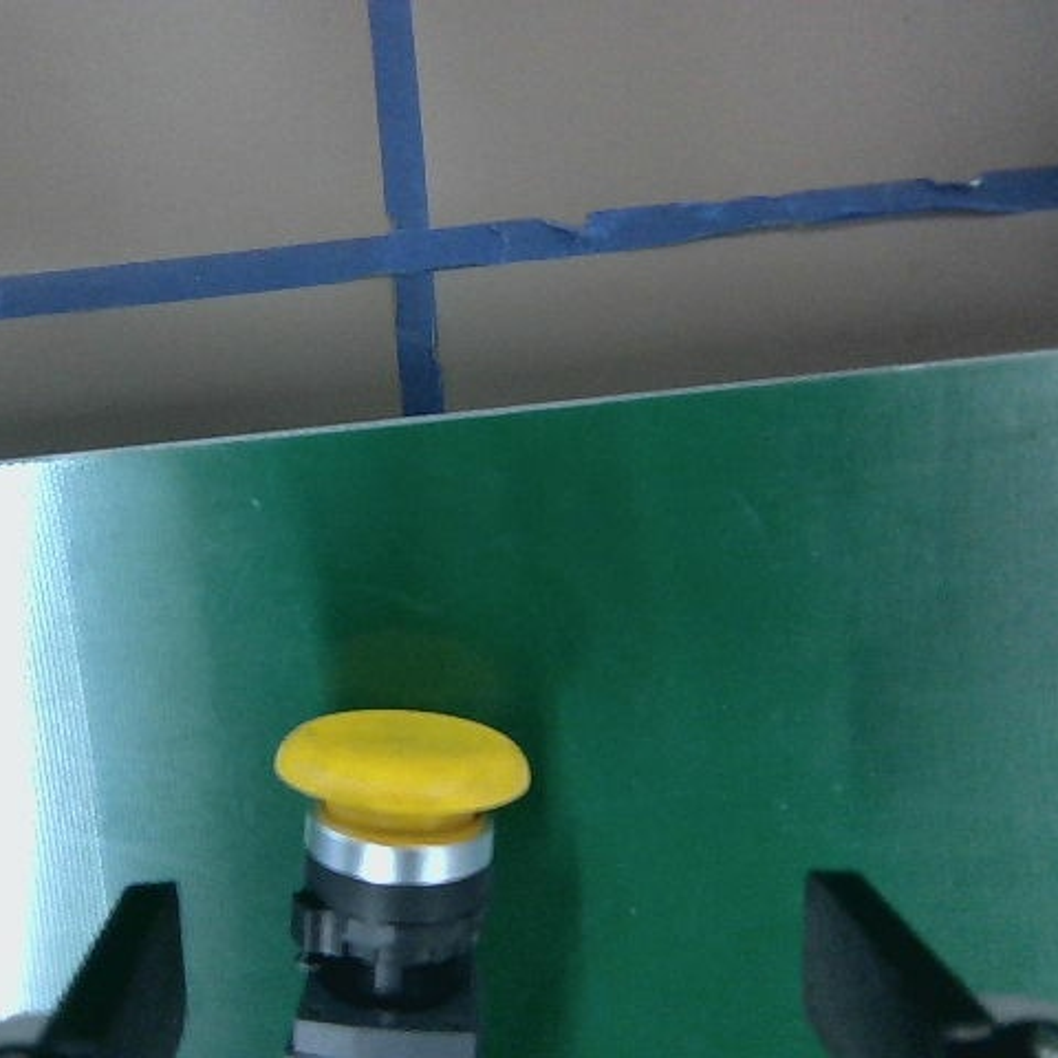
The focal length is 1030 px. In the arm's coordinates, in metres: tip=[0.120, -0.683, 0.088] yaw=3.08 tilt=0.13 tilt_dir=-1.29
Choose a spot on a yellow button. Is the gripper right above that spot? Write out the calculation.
Yellow button: pixel (400, 805)
Spot straight below the gripper: (485, 896)
Offset right in the picture ≈ -0.013 m
Offset up in the picture ≈ 0.015 m
Picture right, in the arm's axes = (cos(yaw), sin(yaw)) = (cos(3.08), sin(3.08)) = (-0.998, 0.062)
Picture up, in the arm's axes = (-sin(yaw), cos(yaw)) = (-0.062, -0.998)
Move = offset right × picture right + offset up × picture up = -0.013 × (-0.998, 0.062) + 0.015 × (-0.062, -0.998) = (0.012, -0.016) m
Goal = tip + move = (0.120, -0.683) + (0.012, -0.016) = (0.132, -0.699) m
Length of the move = √(0.012² + (-0.016)²) = 0.02000 m
Lined up (within 0.02 m)? 0.02000 ≥ 0.02, so no
